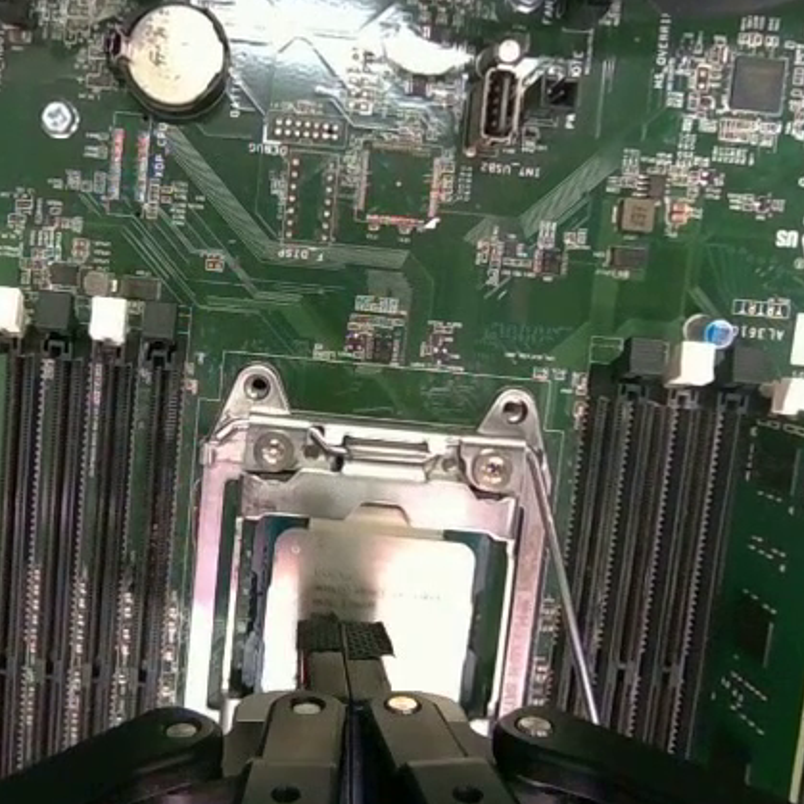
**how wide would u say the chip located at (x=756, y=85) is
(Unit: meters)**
0.011

